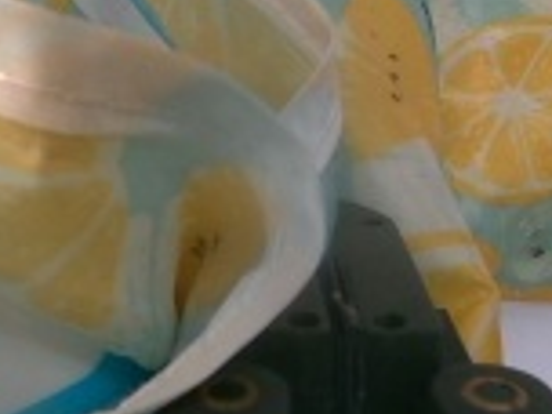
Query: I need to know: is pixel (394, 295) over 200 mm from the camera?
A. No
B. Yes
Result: A.
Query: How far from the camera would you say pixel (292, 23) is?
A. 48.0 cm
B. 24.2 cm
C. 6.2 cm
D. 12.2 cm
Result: D.
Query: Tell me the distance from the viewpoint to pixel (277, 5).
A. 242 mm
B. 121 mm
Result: B.
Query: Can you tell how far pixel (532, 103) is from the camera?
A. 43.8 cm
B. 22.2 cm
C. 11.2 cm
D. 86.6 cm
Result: B.
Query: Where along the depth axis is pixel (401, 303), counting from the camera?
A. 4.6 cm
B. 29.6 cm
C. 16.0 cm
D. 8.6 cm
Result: D.
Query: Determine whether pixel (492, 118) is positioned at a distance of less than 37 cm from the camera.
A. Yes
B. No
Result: A.
